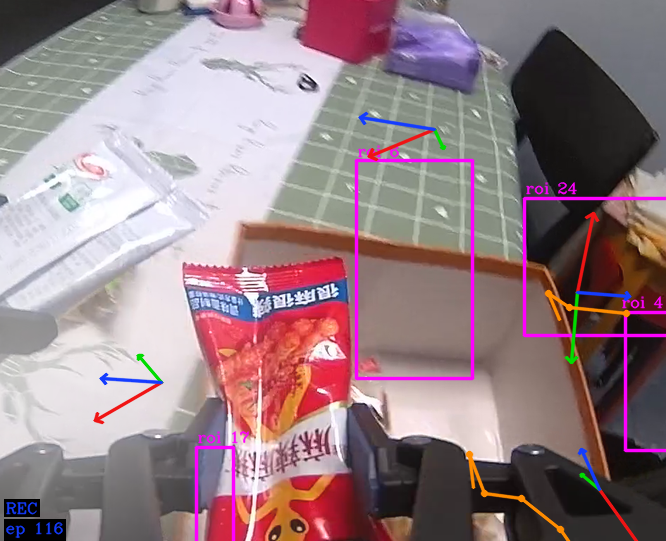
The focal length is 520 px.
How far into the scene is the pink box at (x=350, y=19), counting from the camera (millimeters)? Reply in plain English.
The depth is 771 millimetres.
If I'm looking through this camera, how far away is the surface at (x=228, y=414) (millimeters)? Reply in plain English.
Somewhere near 140 millimetres.
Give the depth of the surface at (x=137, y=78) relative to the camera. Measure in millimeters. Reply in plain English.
The depth is 682 millimetres.
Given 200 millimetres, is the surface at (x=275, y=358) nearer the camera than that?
Yes.
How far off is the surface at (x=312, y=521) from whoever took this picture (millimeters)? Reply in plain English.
That's 122 millimetres.
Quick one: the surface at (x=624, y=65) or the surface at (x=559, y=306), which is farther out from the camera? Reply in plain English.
It's the surface at (x=624, y=65).
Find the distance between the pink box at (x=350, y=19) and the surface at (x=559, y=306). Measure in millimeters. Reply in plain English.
Straight line: 625 millimetres.
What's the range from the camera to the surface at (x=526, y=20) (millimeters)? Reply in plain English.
The camera is 971 millimetres from the surface at (x=526, y=20).
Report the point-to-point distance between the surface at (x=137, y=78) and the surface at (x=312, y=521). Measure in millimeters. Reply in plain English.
approx 708 millimetres
